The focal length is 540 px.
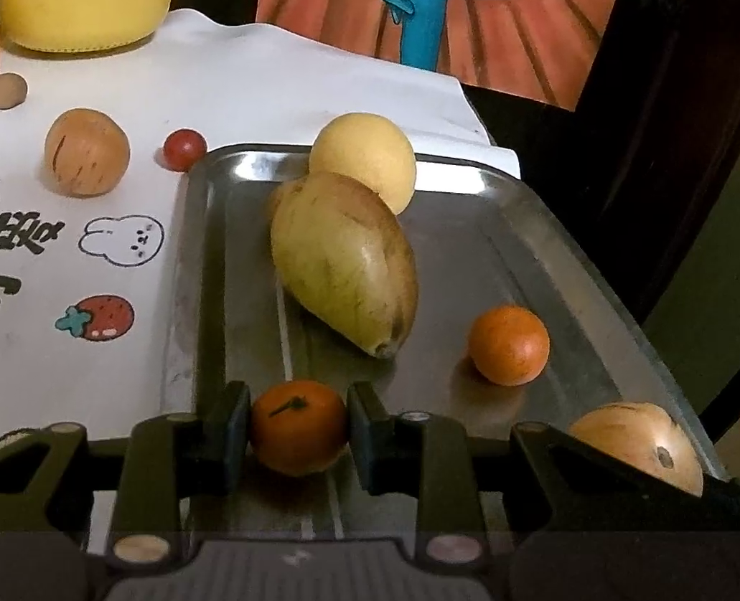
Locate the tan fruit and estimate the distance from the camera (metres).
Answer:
[642,447], 0.134 metres

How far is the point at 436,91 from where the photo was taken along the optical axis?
49.6 cm

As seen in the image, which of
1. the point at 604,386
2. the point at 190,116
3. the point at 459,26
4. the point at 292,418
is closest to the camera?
the point at 292,418

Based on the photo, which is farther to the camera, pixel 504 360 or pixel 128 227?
pixel 128 227

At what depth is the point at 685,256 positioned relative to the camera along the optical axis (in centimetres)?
76.5

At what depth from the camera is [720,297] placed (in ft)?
2.220

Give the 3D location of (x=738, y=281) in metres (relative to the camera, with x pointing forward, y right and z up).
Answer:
(0.641, 0.542, 0.017)

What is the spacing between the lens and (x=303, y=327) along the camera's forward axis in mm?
212

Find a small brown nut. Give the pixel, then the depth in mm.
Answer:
[8,90], 286 mm

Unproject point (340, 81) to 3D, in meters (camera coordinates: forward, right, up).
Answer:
(0.456, -0.023, 0.199)

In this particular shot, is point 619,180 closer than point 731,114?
No

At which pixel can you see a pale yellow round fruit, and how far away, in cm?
(363, 160), 23.9 cm

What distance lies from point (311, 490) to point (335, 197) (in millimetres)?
103

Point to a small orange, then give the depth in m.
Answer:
[509, 346], 0.197 m

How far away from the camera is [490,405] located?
20.2 cm

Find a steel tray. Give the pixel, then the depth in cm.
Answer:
[509,214], 31.5 cm

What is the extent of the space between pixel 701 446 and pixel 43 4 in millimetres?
514

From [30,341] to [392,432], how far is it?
0.141m

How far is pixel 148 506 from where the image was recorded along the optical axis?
69 millimetres

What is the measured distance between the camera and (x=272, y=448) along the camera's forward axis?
14.0 centimetres

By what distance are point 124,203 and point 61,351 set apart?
4.06 inches

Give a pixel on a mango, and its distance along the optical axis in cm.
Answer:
[344,264], 18.8 cm

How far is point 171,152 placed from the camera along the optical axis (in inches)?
10.68
